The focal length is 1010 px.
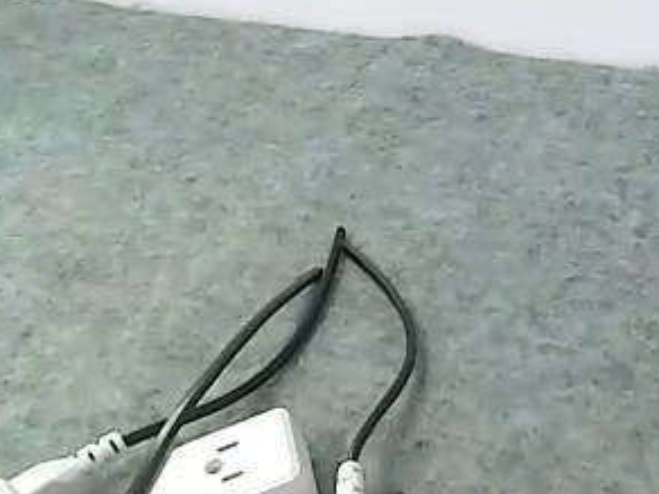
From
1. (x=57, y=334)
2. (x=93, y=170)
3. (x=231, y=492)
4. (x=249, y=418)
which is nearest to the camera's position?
(x=231, y=492)

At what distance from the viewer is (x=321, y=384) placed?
0.361 metres

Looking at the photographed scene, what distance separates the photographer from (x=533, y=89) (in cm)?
48.7

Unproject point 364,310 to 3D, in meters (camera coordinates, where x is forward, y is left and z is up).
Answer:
(0.389, -0.013, -0.024)

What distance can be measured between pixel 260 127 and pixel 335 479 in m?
0.239

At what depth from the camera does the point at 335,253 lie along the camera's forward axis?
1.330 feet

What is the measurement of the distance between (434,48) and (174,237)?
16.2cm

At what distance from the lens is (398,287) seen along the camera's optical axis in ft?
1.297

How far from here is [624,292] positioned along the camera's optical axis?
0.361 m

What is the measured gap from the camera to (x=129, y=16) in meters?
0.644

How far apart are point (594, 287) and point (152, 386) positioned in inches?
6.52

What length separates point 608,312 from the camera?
0.354 m

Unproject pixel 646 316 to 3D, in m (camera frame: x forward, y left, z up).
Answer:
(0.346, -0.111, -0.024)

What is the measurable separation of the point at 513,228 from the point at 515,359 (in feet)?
0.258

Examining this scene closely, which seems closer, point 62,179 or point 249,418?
point 249,418

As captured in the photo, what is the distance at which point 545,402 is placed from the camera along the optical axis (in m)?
0.325

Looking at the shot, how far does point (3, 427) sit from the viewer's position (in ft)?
1.259

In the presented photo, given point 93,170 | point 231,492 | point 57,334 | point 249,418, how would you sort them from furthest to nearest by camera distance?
1. point 93,170
2. point 57,334
3. point 249,418
4. point 231,492

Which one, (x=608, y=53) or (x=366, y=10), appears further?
(x=366, y=10)

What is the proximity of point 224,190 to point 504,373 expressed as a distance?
19.0cm

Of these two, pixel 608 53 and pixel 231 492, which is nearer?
pixel 231 492

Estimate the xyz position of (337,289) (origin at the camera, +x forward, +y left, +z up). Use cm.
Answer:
(40.2, -0.3, -1.7)
